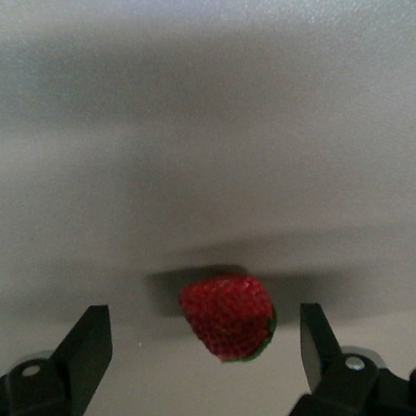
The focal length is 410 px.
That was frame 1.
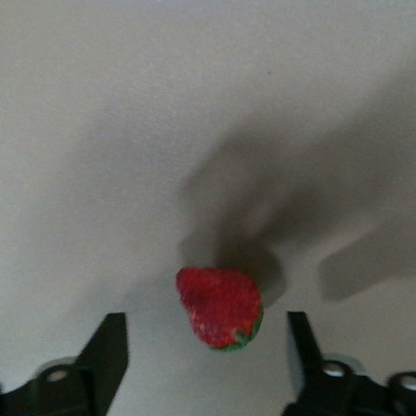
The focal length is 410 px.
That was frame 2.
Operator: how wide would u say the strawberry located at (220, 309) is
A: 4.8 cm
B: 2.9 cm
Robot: B: 2.9 cm
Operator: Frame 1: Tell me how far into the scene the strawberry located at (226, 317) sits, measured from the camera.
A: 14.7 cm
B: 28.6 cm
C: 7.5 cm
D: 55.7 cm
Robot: A: 14.7 cm
